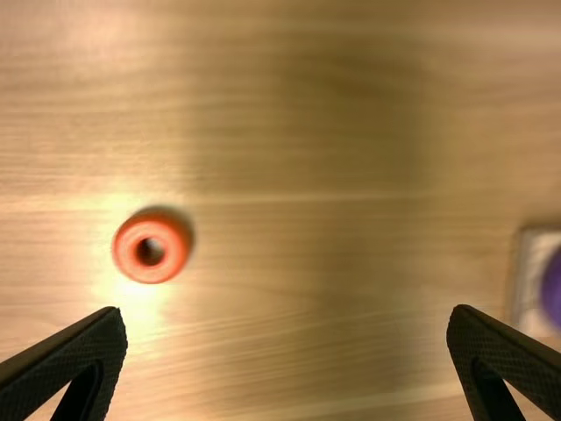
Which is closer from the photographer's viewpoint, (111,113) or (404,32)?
(111,113)

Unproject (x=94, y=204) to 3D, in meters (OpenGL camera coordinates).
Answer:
(-0.114, 0.002, -0.206)

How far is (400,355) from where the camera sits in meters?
0.27

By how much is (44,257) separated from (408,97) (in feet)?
0.84

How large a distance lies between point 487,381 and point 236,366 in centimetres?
20.4

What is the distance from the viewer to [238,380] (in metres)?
0.24

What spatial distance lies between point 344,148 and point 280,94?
0.06 m

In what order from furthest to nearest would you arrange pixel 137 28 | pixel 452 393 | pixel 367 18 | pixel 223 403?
pixel 452 393 → pixel 223 403 → pixel 367 18 → pixel 137 28

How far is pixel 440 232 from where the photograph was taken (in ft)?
0.84

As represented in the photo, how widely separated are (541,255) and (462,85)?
0.456 feet

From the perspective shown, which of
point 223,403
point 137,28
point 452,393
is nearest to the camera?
point 137,28

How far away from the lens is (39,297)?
20.8 cm

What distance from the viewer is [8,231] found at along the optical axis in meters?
0.20

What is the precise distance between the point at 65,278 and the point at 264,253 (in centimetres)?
12.4

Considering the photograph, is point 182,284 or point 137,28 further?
point 182,284

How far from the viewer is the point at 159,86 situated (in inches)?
7.94

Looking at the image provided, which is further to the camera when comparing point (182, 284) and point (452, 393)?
point (452, 393)

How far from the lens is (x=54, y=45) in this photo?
18.7cm

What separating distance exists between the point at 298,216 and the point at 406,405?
18.6 cm

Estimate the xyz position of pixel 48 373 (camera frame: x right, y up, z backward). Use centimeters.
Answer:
(-4.1, -2.9, -6.0)

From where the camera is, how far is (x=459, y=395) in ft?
0.94

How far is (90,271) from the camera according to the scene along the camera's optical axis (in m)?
0.21

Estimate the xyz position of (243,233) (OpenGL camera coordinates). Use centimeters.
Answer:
(-2.7, -1.6, -22.7)
